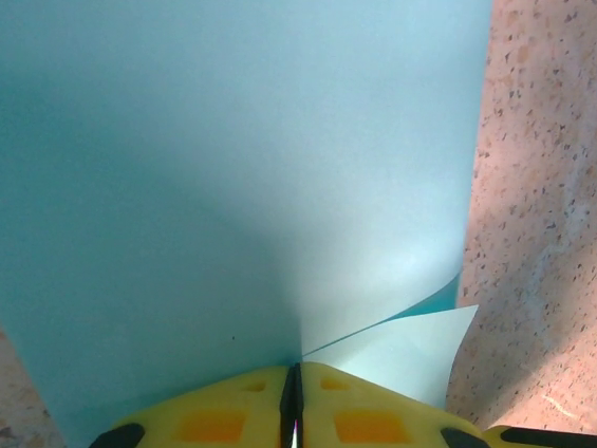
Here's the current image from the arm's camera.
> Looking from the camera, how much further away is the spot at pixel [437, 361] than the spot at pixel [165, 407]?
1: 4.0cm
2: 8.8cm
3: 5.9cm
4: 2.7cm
3
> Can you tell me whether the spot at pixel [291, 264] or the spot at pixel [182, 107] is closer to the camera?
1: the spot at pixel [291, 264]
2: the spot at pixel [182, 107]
2
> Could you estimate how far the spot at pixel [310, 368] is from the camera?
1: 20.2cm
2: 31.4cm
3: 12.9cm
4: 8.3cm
4
